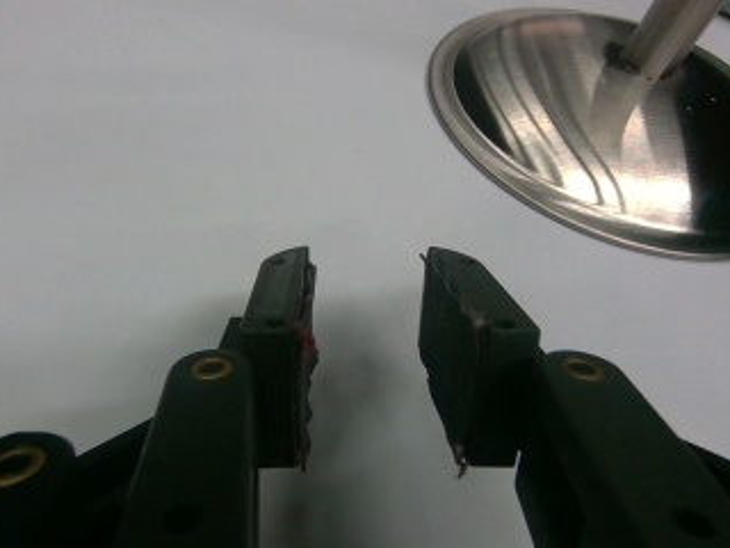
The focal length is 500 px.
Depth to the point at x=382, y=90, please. The depth is 19.1 cm.
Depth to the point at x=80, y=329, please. The depth is 11.6 cm.
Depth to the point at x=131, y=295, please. The depth is 12.3 cm.
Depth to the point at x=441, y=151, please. The depth is 17.4 cm.
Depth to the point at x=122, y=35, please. The depth is 18.8 cm.
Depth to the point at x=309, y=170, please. The depth is 16.0 cm.
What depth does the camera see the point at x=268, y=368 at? That's 7.0 cm.
